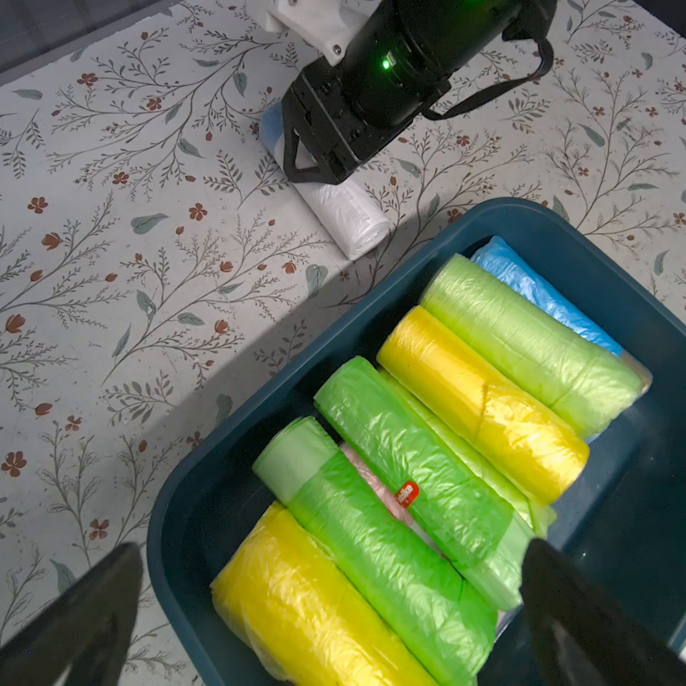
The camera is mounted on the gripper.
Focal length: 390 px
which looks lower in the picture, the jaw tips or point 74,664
Point 74,664.
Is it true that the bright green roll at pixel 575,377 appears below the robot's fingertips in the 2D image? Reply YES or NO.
NO.
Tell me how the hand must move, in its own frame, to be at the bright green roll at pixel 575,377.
Right by 0.147 meters, down by 0.033 meters, forward by 0.133 meters.
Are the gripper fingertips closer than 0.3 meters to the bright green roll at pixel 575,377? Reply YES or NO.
YES.
